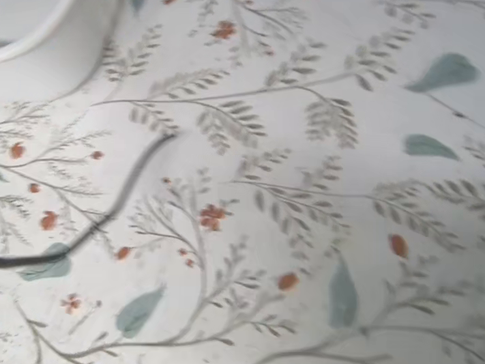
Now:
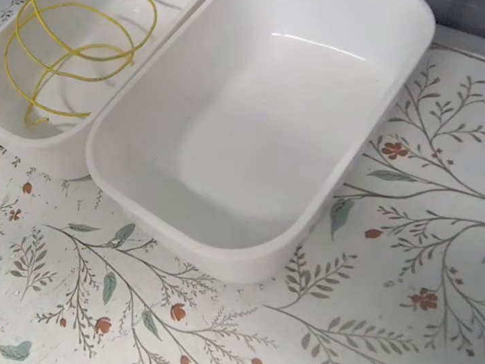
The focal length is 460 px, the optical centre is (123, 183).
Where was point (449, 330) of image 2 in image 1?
[250, 45]
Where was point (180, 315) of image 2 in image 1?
[20, 152]
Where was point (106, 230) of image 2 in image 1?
out of view
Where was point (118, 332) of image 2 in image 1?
out of view
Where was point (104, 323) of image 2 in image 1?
out of view
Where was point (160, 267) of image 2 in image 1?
out of view
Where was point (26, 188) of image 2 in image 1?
out of view
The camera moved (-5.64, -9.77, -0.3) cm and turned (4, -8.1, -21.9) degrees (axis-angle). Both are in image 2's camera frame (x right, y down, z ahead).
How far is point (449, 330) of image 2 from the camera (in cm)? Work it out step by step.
In image 1: (250, 45)
Lens distortion: small, but non-square pixels can throw off triangulation
Depth ≈ 26.5 cm
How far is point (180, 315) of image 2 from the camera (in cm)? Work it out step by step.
In image 1: (20, 152)
Lens distortion: small, but non-square pixels can throw off triangulation
Depth ≈ 31.1 cm
